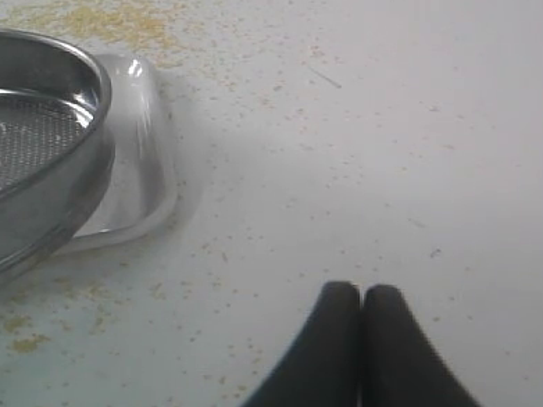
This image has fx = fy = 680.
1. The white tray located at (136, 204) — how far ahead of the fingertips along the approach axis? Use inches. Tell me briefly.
9.5 in or so.
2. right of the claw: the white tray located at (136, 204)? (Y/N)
N
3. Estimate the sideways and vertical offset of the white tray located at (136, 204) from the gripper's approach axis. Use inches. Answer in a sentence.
The gripper should go 4.7 in left and 3.5 in down.
